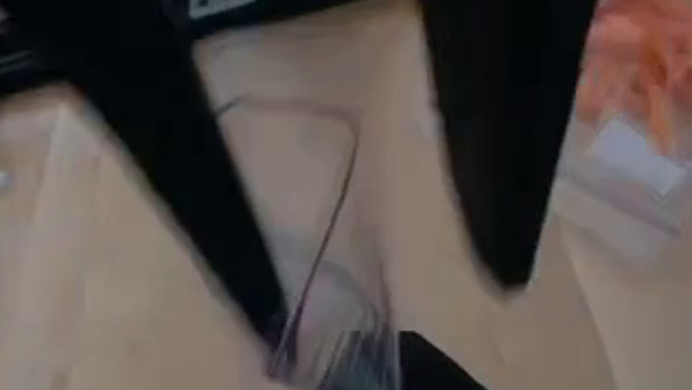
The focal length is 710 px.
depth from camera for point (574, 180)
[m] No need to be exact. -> 0.36 m.
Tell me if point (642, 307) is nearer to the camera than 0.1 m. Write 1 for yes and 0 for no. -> 0
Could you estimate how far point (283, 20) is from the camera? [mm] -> 516 mm.
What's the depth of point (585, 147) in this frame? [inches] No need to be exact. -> 14 in.
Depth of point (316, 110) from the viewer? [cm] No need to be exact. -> 45 cm.
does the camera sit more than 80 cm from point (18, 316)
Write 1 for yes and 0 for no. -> 0
